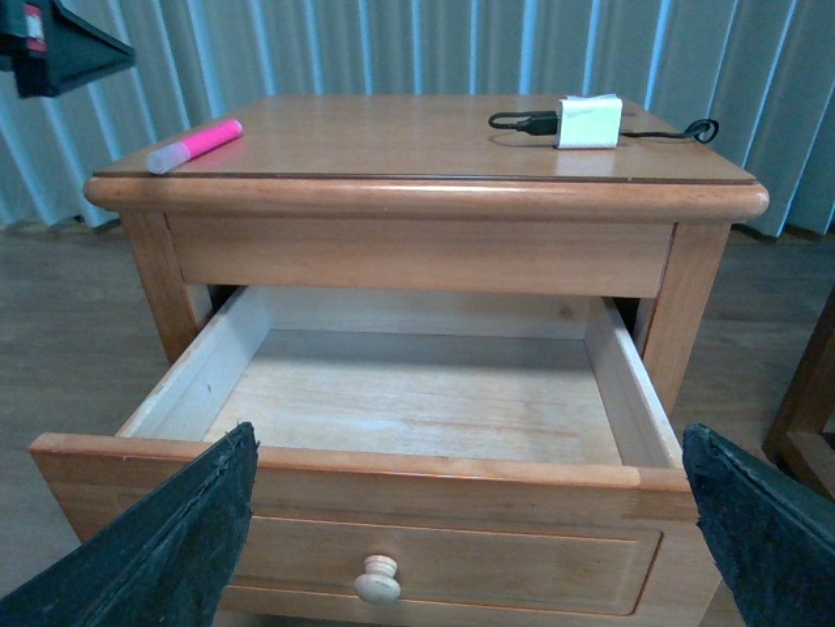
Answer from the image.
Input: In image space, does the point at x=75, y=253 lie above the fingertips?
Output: Yep
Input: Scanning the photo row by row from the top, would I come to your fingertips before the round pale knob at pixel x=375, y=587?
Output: Yep
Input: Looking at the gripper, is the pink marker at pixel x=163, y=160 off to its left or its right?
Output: Left
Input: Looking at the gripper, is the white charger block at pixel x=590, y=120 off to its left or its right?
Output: Right
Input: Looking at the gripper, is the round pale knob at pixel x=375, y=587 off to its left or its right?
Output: Left
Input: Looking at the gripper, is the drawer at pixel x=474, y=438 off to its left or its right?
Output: Right
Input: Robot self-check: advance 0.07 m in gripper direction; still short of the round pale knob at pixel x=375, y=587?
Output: Yep
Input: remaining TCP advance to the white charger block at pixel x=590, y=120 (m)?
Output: Approx. 0.36 m
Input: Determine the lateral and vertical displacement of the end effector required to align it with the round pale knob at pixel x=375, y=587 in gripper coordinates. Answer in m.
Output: 0.03 m left / 0.19 m down
